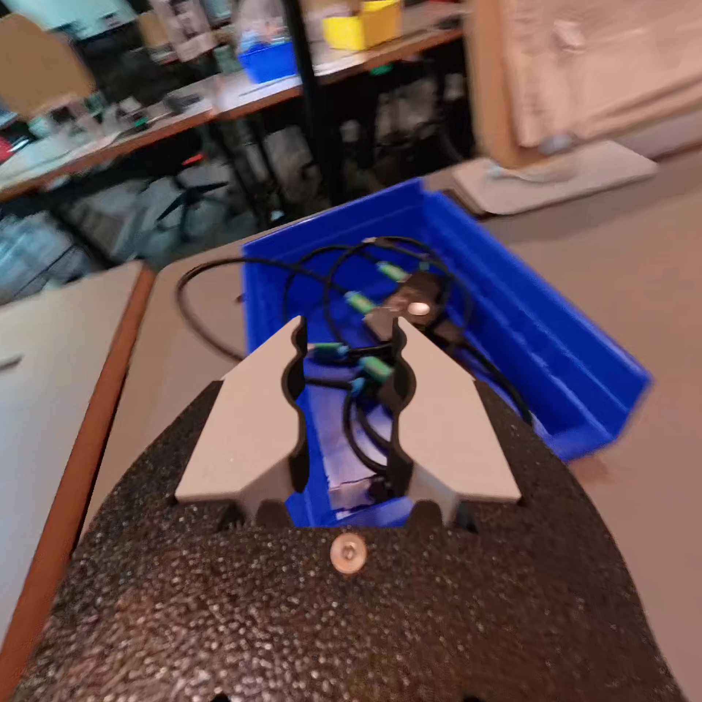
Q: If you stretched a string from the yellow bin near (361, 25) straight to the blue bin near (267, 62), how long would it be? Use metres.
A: They're about 0.407 metres apart.
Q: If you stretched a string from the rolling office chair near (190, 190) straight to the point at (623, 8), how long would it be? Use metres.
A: They're about 2.550 metres apart.
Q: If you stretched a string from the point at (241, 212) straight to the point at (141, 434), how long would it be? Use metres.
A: They're about 2.274 metres apart.
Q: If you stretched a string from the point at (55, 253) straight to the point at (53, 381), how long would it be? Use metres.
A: They're about 3.254 metres apart.
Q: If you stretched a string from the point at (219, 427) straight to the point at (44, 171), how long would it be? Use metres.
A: They're about 1.873 metres apart.
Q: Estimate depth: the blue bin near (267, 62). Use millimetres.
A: Around 1250 millimetres.
